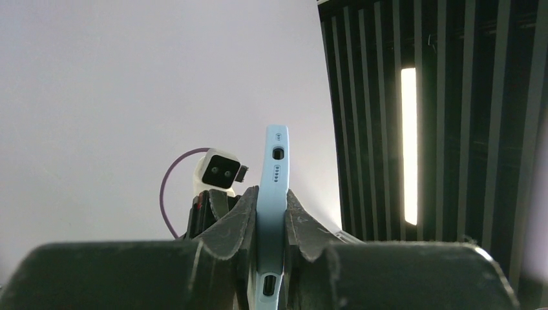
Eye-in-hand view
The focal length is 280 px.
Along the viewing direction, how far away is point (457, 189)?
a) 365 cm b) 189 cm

b

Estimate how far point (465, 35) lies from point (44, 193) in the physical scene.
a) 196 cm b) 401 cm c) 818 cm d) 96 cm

a

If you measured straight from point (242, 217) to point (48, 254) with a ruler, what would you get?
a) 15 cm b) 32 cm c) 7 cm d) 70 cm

c

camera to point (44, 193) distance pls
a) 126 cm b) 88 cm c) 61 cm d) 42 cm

c

